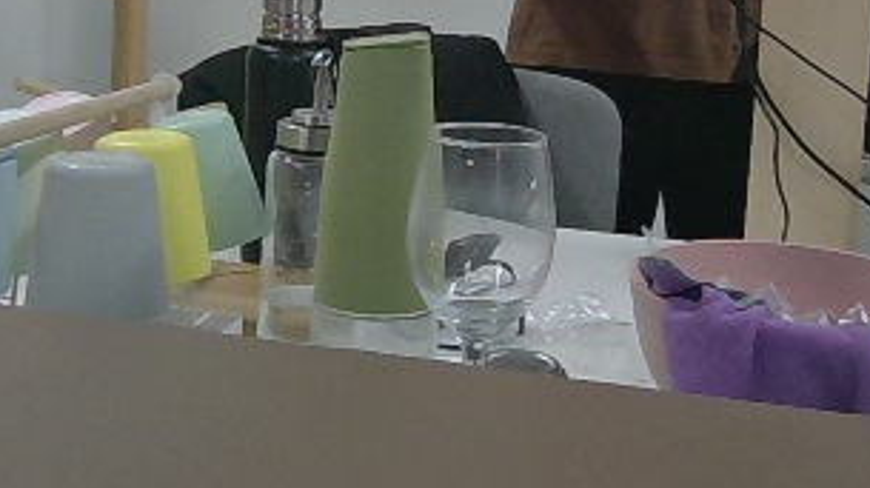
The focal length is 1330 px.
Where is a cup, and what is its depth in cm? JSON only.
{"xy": [101, 263], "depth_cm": 69.7}
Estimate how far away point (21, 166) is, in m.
0.757
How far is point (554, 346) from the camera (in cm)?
89.4
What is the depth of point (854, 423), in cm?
55.3
